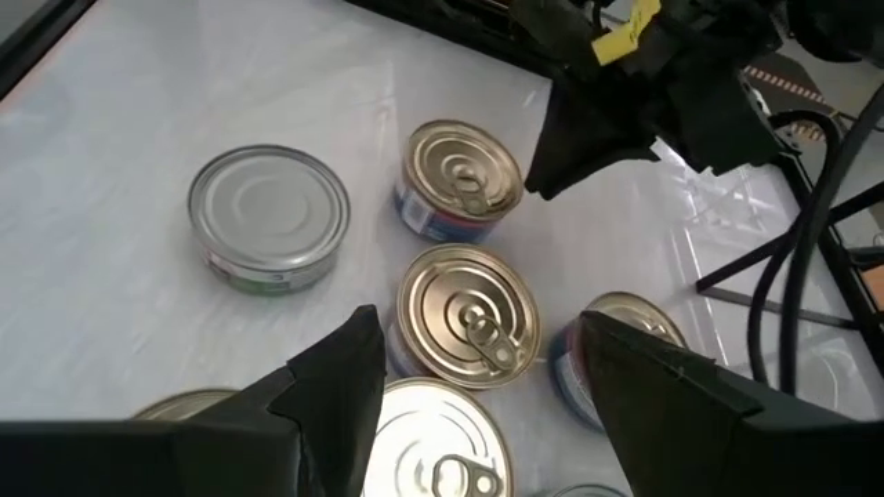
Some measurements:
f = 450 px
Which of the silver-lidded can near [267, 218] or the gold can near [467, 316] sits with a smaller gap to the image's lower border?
the gold can
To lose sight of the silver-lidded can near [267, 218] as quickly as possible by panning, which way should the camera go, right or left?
right
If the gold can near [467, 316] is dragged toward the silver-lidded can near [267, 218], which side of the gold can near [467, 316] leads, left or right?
left
